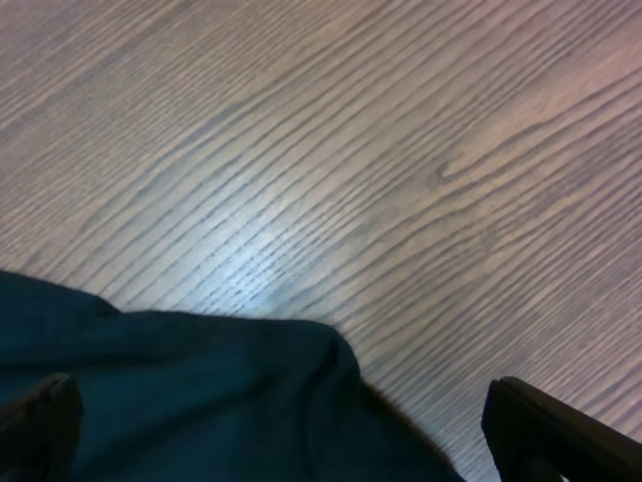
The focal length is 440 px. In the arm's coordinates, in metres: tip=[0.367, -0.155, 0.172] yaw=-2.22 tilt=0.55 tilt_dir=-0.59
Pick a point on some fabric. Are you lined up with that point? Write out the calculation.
Fabric: at (228, 399)
Going straight down, the gripper lands at: (294, 328)
Gap right in the picture ≈ -0.041 m
Gap up in the picture ≈ -0.042 m
Picture right, in the arm's axes = (cos(yaw), sin(yaw)) = (cos(-2.22), sin(-2.22)) = (-0.605, -0.797)
Picture up, in the arm's axes = (-sin(yaw), cos(yaw)) = (0.797, -0.605)
Move = gap right × picture right + gap up × picture up = -0.041 × (-0.605, -0.797) + (-0.042) × (0.797, -0.605) = (-0.009, 0.058) m
Goal = tip + move = (0.367, -0.155) + (-0.009, 0.058) = (0.358, -0.097) m
Length of the move = √((-0.009)² + 0.058²) = 0.059 m
Lined up (within 0.02 m)? 0.059 ≥ 0.02, so no
